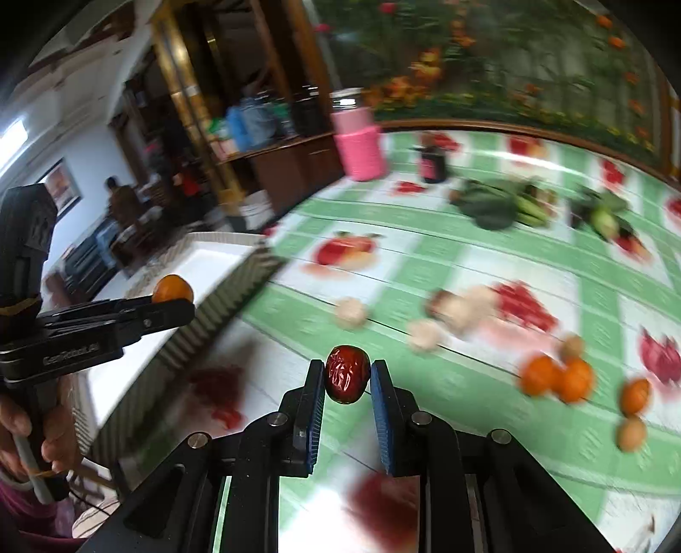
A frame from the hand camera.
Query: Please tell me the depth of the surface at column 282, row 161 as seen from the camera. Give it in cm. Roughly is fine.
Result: 137
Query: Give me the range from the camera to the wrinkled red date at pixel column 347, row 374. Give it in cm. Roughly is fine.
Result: 11
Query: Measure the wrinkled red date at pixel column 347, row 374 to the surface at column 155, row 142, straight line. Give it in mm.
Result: 3916
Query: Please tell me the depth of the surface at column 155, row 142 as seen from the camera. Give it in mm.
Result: 2301
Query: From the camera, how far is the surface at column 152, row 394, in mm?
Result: 201
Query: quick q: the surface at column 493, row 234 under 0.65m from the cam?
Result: Yes
